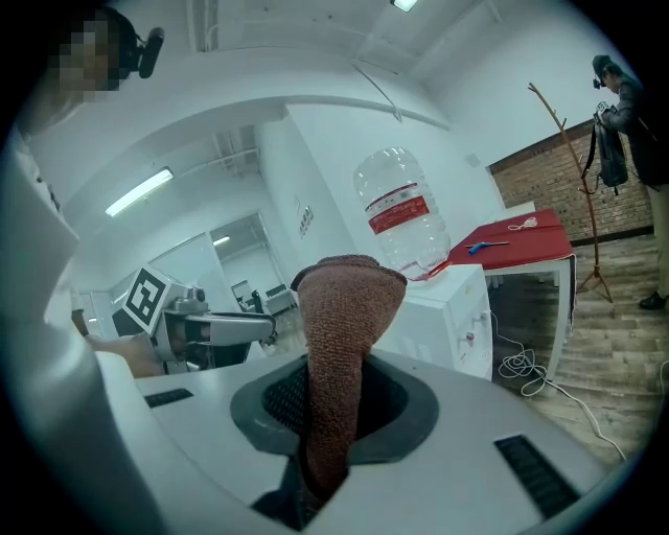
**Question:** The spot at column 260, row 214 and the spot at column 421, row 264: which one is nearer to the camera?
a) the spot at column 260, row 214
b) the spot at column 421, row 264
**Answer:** b)

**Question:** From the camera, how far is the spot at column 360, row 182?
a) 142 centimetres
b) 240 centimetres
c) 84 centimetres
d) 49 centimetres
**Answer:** d)

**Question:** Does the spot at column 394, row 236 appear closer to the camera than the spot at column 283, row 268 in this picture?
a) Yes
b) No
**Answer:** a)

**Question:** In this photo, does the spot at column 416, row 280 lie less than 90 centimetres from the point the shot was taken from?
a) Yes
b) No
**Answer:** a)

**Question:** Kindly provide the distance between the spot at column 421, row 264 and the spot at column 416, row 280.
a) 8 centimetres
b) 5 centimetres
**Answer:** a)

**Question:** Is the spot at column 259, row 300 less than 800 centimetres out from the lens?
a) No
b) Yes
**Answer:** b)

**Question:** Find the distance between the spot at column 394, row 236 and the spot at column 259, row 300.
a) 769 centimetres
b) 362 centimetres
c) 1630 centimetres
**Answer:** b)

